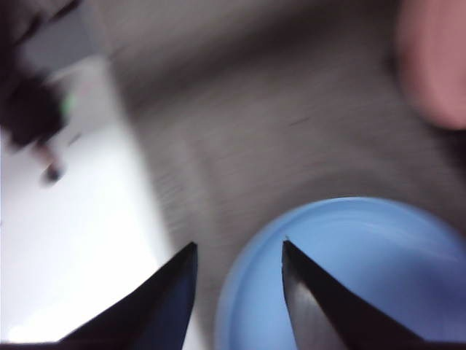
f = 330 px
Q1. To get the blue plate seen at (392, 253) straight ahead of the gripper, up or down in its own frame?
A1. Move down.

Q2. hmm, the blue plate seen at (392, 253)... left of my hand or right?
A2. Right, no doubt.

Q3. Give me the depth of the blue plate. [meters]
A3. I'd say 0.26 metres.

